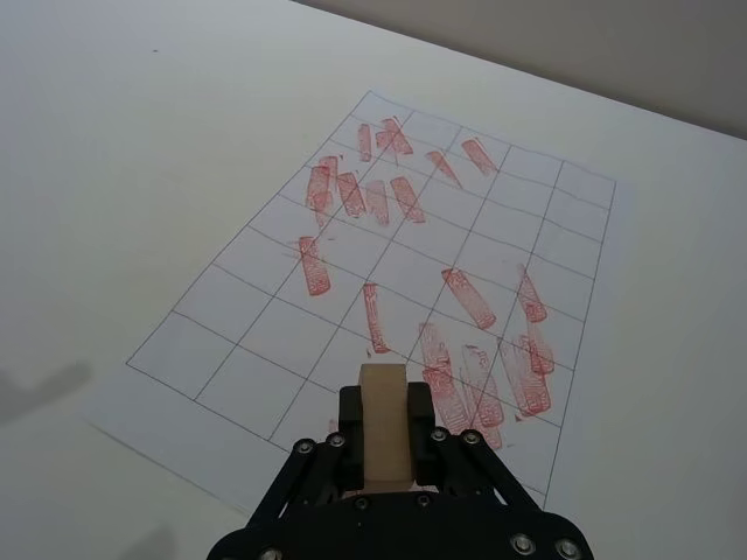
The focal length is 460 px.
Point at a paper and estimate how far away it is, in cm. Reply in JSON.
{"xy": [432, 245], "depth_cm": 27.7}
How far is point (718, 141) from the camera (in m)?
0.35
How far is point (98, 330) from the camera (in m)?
0.23
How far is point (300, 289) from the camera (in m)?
0.26
